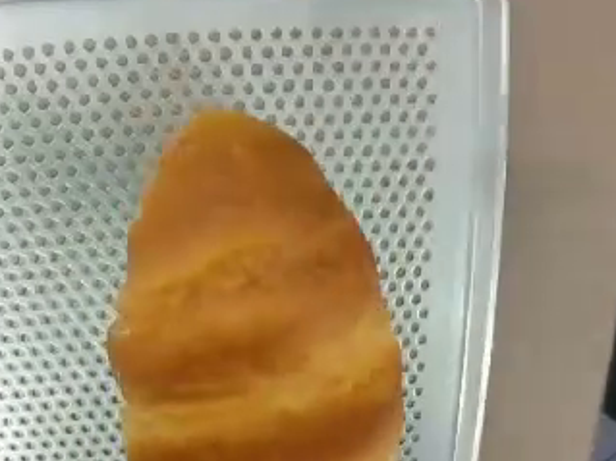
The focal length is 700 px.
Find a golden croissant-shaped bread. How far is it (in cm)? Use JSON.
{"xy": [253, 346], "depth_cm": 9.7}
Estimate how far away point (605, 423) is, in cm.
148.9
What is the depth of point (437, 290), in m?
0.315
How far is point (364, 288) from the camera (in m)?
0.104
